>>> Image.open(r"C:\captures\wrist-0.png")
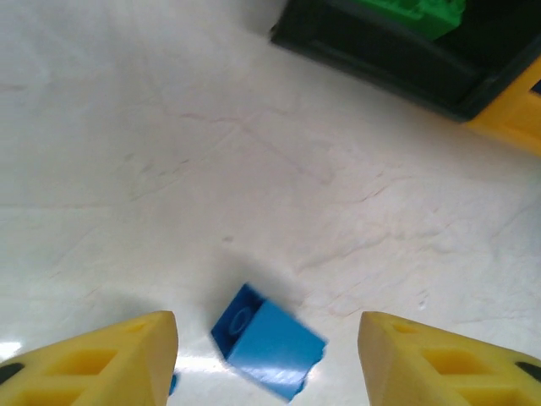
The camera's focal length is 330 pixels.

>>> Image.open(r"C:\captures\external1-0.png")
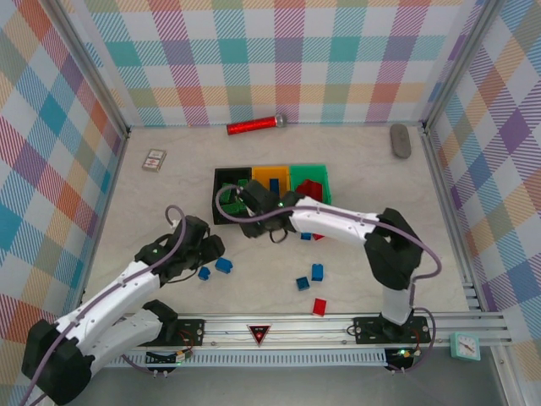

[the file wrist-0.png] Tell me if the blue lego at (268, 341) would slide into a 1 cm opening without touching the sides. no
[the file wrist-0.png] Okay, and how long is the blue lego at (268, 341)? around 4.8 cm
